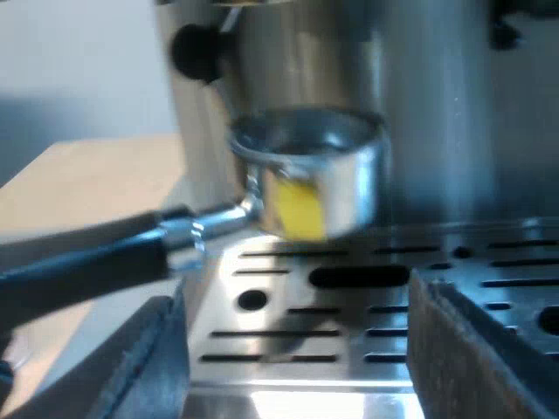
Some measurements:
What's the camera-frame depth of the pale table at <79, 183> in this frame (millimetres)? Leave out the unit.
661

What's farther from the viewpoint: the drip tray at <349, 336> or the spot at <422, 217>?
spot at <422, 217>

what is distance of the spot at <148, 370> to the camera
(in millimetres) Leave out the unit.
92

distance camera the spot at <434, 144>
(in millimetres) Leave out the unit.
299

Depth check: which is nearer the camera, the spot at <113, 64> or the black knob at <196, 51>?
black knob at <196, 51>

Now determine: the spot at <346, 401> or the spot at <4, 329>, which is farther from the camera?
spot at <346, 401>

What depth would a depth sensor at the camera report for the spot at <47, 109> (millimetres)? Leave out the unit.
915

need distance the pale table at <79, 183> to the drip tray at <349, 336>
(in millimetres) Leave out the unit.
502

